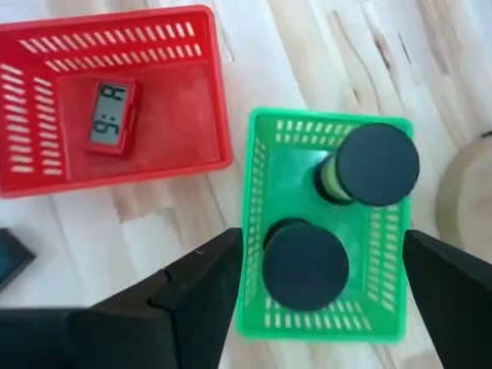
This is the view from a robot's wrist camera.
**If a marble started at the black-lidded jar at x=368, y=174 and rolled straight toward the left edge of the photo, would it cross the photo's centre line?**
yes

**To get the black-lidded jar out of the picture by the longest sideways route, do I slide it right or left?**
left

